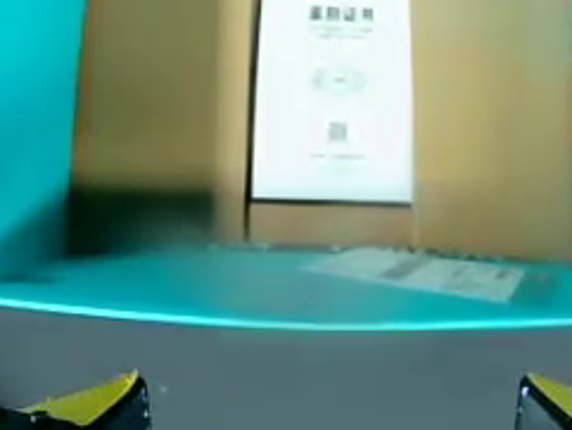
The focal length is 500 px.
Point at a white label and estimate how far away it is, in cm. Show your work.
Location: (331, 134)
Opposite edges: (255, 91), (411, 91)
Apparent span = 411 - 255 = 156 px
Real span ~ 11.1 cm
Distance = focal length * real span / apparent span = 500 * 11.1 / 156 = 35.6 cm
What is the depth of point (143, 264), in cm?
28.8
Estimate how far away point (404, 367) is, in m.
0.35
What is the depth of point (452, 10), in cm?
34.5
